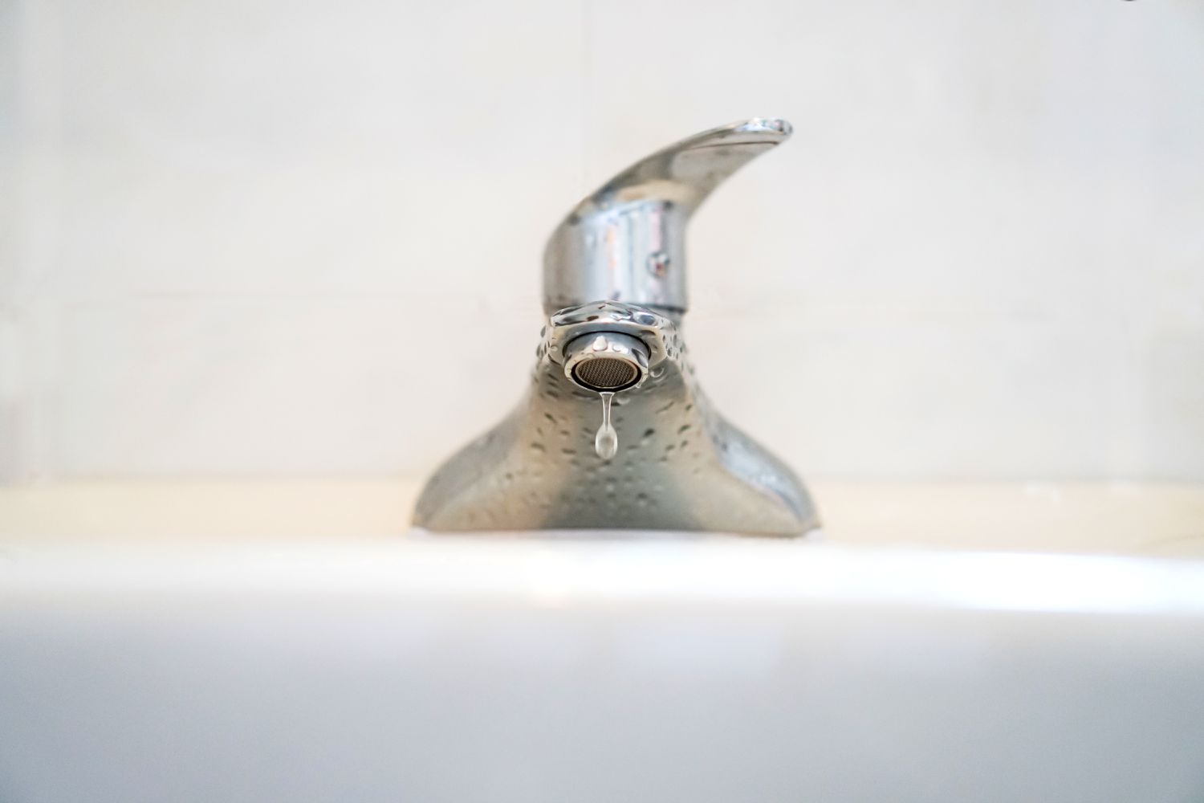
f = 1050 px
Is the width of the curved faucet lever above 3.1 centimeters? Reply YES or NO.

YES.

